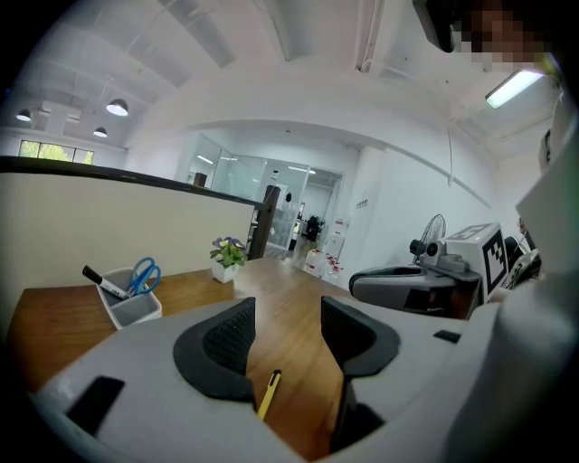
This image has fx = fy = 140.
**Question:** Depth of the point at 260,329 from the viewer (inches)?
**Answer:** 10.7in.

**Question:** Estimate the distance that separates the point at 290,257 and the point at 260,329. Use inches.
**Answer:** 119.1in.

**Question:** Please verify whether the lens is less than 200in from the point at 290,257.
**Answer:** Yep.

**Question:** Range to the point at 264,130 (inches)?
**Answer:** 132.9in.

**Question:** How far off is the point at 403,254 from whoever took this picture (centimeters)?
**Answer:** 127.9cm.

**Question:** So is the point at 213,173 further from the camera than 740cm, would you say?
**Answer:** Nope.

